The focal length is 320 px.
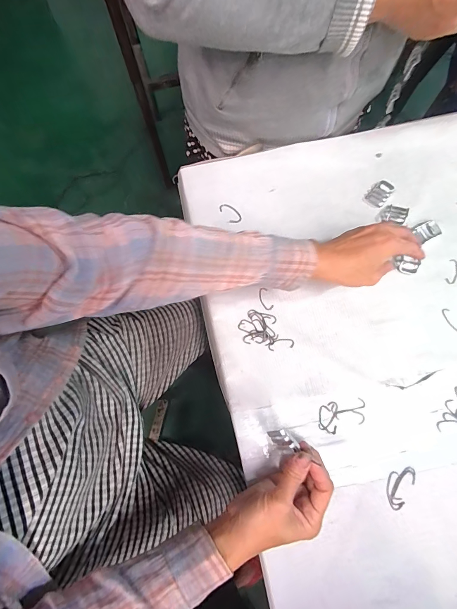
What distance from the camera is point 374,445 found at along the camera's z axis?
1.250 feet

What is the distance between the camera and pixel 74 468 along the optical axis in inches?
14.08

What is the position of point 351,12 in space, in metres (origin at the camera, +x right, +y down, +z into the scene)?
(0.117, -0.276, 0.304)

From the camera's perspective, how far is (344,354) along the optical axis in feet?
1.353

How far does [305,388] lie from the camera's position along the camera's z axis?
401 mm

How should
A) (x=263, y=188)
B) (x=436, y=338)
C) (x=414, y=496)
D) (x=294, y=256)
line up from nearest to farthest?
(x=294, y=256) → (x=414, y=496) → (x=436, y=338) → (x=263, y=188)

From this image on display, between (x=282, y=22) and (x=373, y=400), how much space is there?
0.414 m

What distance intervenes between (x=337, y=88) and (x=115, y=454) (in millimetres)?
554

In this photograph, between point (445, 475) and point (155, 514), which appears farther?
point (155, 514)

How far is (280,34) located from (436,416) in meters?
0.453

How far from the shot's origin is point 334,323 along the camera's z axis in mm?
424

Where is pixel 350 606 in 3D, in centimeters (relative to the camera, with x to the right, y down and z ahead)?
(12.8, 31.6, 33.7)

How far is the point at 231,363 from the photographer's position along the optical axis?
1.348ft

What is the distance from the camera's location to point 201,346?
60.7cm

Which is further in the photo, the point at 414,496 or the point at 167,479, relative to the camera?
the point at 167,479

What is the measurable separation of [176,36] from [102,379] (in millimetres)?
414

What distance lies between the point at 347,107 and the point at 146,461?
603 millimetres

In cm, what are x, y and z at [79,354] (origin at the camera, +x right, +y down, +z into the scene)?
(-20.4, 6.8, 44.0)

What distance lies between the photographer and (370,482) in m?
0.369

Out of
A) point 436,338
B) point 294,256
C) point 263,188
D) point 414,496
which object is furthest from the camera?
point 263,188

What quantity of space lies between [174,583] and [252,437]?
154mm

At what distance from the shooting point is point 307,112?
448mm

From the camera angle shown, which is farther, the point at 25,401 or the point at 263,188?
the point at 263,188
